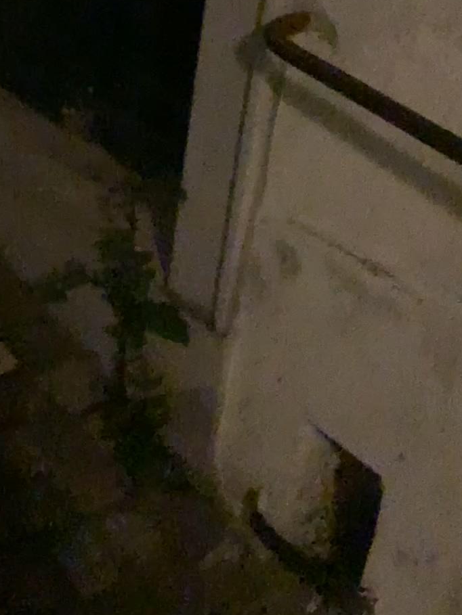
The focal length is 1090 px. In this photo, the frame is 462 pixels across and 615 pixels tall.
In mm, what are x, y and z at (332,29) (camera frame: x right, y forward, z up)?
(126, 1313, 339)

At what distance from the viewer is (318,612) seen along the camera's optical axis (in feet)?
5.21

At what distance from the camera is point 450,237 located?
4.20ft

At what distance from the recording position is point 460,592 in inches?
54.7

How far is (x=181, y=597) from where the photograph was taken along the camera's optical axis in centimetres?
157

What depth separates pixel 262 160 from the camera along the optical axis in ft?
4.79

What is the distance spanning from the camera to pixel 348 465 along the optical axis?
1.49 m

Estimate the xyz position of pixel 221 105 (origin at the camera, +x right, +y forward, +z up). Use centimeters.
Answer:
(-1, 147, 28)

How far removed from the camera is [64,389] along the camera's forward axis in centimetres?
181

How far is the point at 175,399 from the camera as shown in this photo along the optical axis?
1.68 metres

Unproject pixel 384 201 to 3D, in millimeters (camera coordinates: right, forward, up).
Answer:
(185, 1333, 129)

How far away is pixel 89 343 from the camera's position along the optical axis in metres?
1.85
